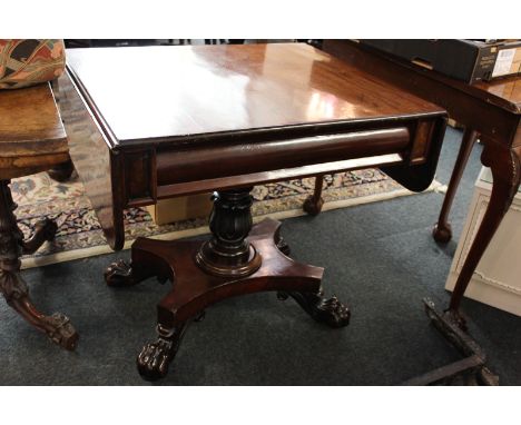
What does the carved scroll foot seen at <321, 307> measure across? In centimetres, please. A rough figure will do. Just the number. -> 8
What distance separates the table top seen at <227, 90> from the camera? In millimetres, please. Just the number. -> 2001
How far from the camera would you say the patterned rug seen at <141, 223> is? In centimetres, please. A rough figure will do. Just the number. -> 285
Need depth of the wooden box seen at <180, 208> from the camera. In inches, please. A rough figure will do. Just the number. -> 112
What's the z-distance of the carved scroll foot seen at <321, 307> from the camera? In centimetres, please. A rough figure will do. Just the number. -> 243
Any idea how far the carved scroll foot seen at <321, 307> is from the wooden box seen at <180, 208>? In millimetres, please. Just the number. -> 676
